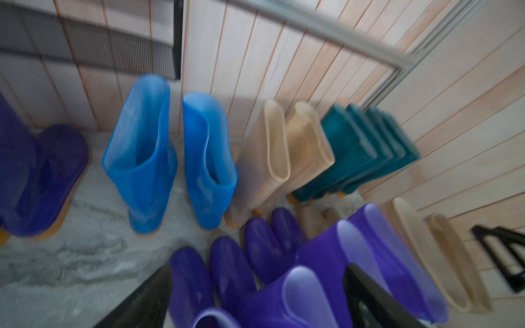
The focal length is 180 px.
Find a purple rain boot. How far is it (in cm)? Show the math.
Location: (232, 276)
Edge pixels: (213, 282), (251, 268)
Span in pixels = sqrt((251 - 213)**2 + (282 - 268)**2) = 40 px
Real span ~ 8.0 cm
Distance from the camera = focal length * real span / span in pixels = 180 * 8.0 / 40 = 36.0 cm
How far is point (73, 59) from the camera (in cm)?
34.9
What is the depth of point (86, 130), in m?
0.472
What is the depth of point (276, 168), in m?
0.284
